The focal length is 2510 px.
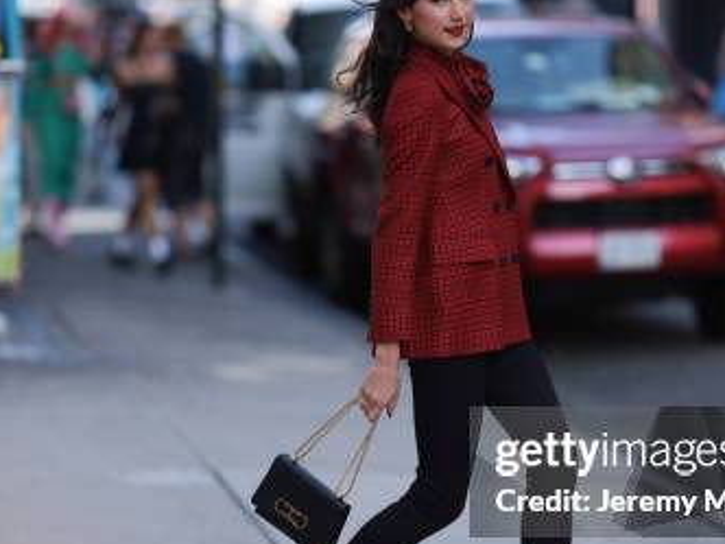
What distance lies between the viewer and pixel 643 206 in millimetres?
12994

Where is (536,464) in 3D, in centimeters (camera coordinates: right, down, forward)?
(39, 44, 571)

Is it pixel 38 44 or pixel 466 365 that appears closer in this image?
pixel 466 365

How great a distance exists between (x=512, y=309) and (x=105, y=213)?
1687 cm

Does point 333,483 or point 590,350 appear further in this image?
point 590,350

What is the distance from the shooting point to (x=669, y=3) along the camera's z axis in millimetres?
47582

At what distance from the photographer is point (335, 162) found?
15.5 m

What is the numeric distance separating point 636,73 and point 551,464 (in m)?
8.83

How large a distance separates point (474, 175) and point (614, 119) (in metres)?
8.07

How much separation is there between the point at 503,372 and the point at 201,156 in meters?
11.6

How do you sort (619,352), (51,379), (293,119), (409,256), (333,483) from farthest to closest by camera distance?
1. (293,119)
2. (619,352)
3. (51,379)
4. (333,483)
5. (409,256)

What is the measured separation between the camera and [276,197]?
17793 millimetres

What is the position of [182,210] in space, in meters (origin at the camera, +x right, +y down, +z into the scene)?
(-1.24, -0.42, 17.26)

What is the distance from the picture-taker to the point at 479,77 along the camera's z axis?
578cm

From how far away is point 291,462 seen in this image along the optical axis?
5901 millimetres

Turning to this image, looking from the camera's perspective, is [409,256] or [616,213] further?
[616,213]

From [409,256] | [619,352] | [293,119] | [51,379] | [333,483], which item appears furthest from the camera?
[293,119]

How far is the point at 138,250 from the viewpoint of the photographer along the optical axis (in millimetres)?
17530

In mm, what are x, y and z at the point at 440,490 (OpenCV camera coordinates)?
(178, 502, 5765)

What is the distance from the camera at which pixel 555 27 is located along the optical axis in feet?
47.6

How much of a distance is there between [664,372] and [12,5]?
389 centimetres

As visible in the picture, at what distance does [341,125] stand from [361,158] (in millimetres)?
556

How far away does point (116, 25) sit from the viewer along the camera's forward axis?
3781 centimetres
